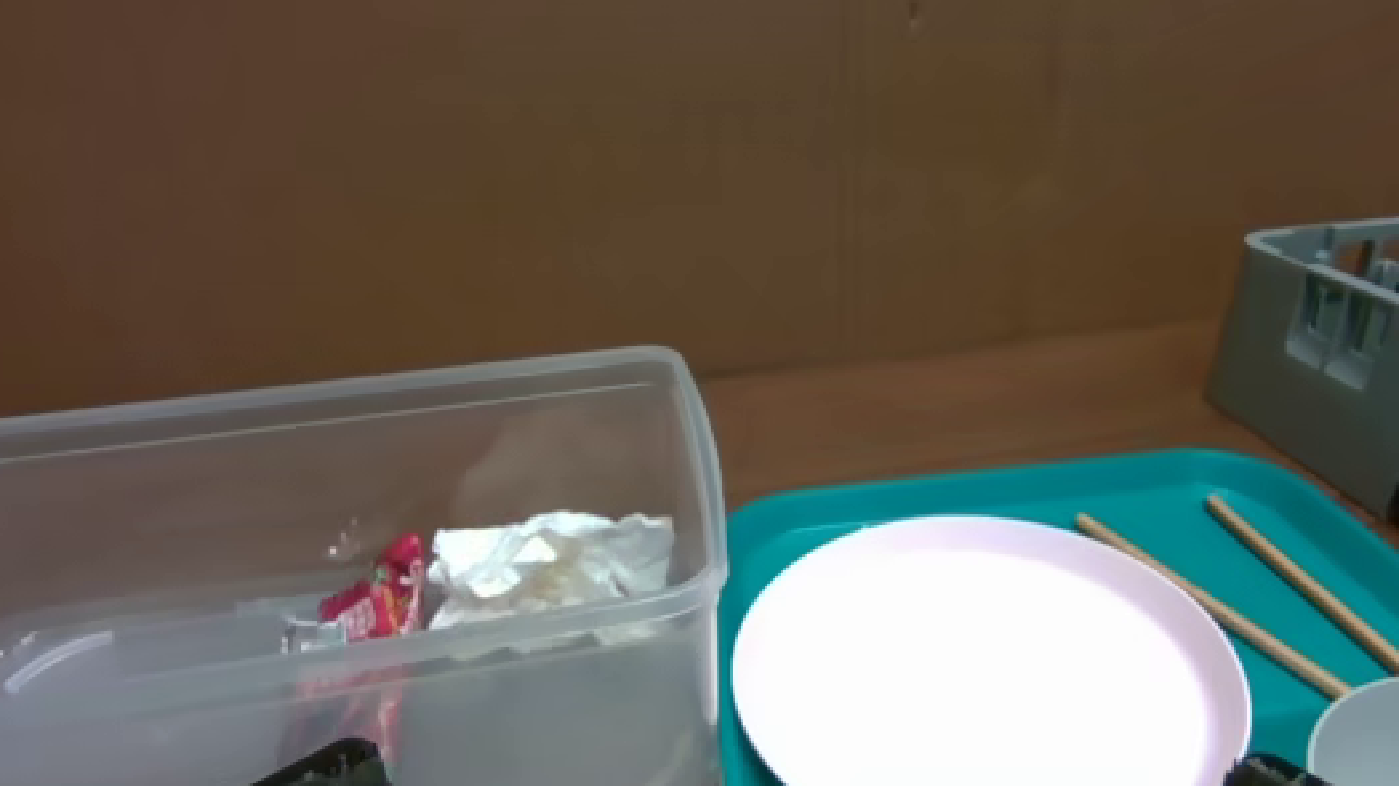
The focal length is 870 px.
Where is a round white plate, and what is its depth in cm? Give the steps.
Location: (987, 680)
Edges: (736, 700), (1248, 700)
Span in pixels = 1248 - 736 = 512 px
Actual span: about 18.3 cm
Distance = focal length * actual span / span in pixels = 870 * 18.3 / 512 = 31.1 cm
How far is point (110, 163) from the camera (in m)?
0.48
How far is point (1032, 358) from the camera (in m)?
0.64
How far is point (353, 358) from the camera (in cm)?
56.4
